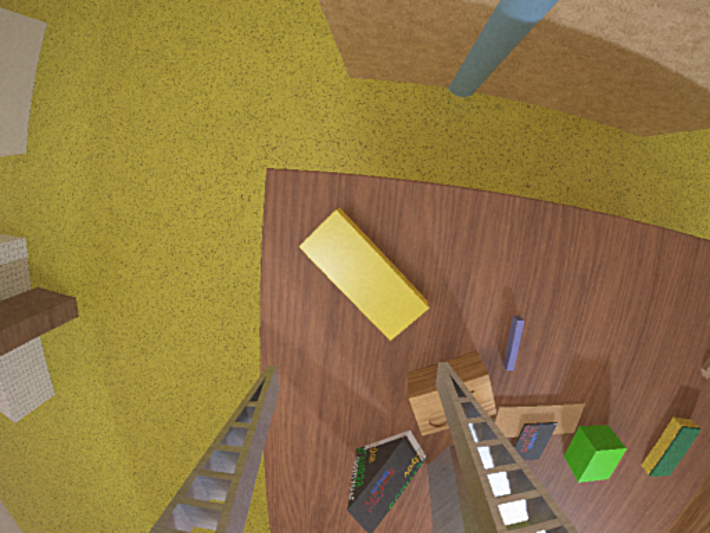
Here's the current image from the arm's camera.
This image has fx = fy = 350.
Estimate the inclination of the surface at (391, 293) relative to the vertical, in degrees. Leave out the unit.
90
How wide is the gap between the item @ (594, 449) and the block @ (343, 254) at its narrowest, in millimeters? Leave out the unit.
298
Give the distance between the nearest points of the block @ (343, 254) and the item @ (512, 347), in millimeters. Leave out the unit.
100
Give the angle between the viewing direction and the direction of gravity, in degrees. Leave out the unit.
14
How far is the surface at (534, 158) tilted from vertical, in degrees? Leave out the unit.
90
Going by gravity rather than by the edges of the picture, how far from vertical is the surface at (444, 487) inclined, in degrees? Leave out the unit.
0
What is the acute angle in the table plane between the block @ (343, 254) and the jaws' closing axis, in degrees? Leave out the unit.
47
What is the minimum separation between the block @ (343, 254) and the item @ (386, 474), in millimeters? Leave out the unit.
139
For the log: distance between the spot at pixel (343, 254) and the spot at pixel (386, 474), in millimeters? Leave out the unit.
258
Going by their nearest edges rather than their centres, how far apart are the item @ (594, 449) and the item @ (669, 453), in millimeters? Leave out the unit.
138
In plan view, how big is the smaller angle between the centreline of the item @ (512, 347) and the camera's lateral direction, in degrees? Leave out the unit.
87
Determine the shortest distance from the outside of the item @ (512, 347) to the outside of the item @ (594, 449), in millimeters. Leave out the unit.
168
